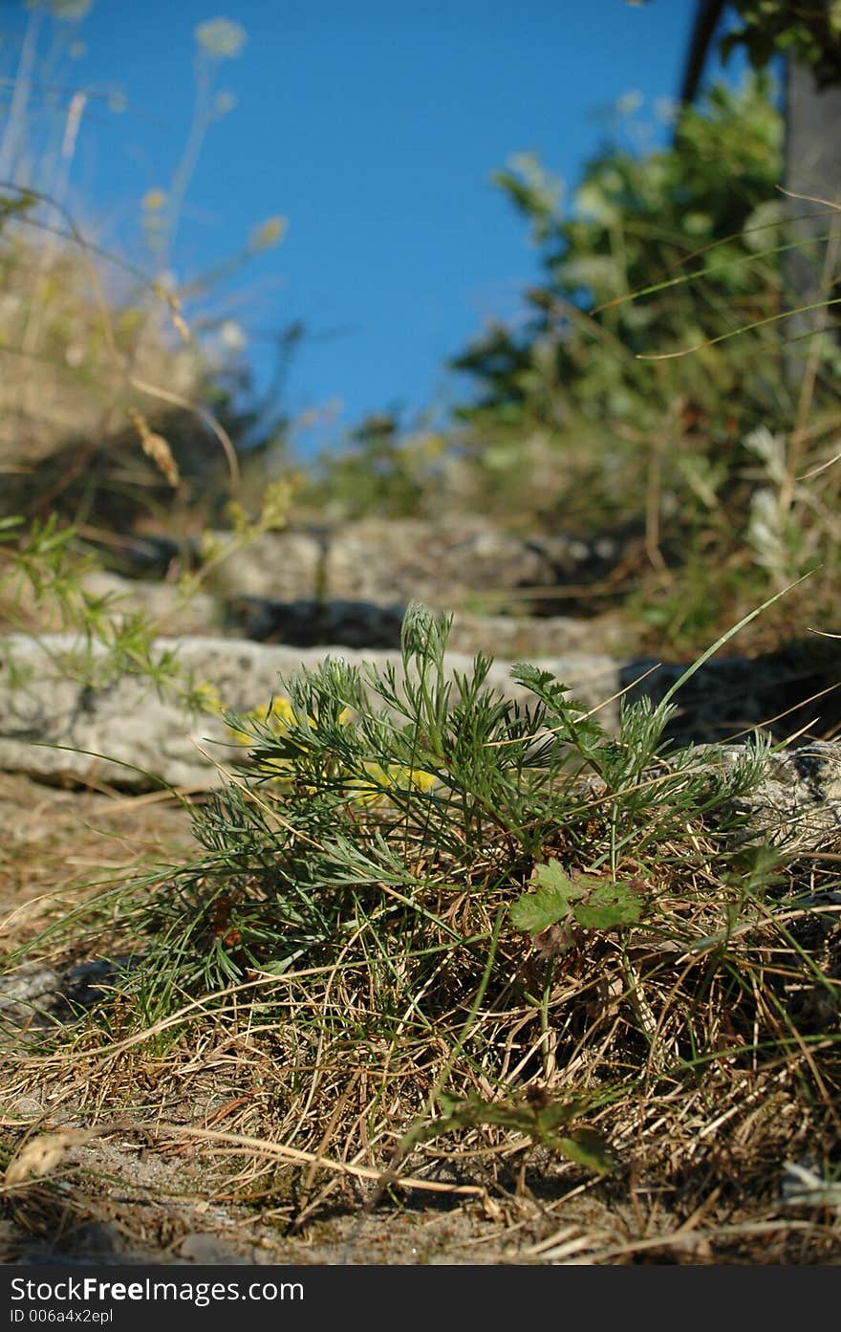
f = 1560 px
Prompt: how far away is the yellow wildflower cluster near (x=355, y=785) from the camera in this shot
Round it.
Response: 62 centimeters

